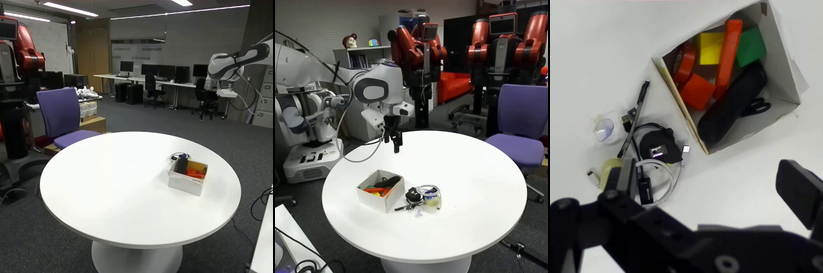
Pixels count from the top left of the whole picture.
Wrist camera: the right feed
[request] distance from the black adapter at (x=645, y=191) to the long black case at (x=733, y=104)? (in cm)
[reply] Approximately 24.0 cm
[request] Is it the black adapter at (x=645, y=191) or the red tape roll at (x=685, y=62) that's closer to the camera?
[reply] The red tape roll
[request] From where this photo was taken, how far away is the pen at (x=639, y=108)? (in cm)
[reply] Approximately 47.3 cm
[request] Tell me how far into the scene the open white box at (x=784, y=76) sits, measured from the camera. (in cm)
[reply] Approximately 44.9 cm
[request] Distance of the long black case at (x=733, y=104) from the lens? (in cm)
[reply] Approximately 44.0 cm
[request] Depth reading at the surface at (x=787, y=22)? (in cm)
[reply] Approximately 49.8 cm
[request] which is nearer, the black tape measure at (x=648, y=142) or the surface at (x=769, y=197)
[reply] The black tape measure at (x=648, y=142)
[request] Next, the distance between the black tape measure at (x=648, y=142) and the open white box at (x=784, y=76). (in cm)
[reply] Approximately 25.6 cm
